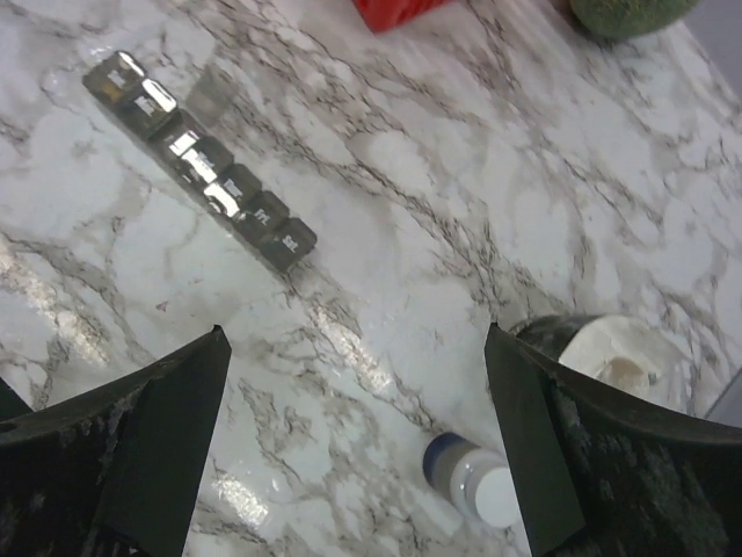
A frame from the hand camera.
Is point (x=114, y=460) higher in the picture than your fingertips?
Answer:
no
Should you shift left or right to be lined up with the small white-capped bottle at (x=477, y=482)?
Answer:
right
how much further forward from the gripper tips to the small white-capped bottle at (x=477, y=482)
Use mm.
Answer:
9
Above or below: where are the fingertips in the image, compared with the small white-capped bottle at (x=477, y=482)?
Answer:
above
